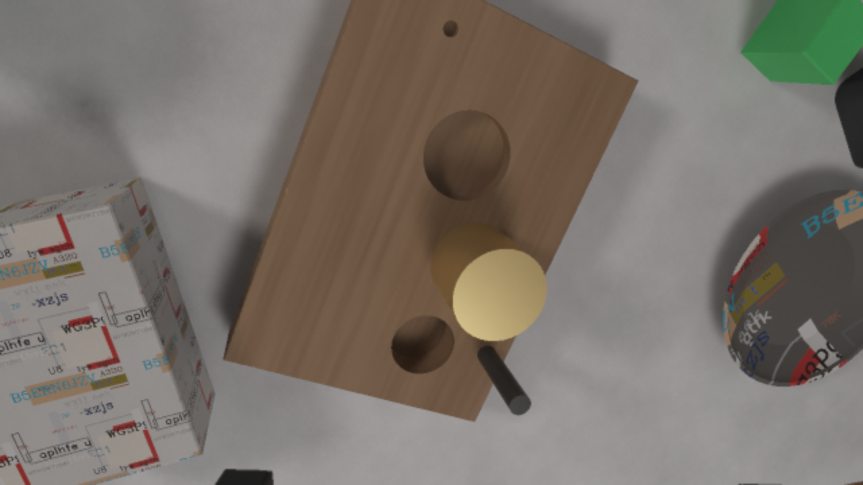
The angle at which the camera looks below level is 68 deg.
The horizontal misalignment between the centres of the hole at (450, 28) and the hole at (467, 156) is 0.056 m.
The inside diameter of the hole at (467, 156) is 0.042 m.
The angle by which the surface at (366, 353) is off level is 0 deg.
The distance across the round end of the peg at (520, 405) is 0.010 m.
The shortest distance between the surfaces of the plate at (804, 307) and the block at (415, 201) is 0.122 m.
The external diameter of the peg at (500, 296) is 0.043 m.
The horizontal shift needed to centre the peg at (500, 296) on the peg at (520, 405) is 0.052 m.
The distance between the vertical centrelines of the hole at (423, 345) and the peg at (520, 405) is 0.035 m.
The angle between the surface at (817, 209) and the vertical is 62 deg.
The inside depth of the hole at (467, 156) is 0.009 m.
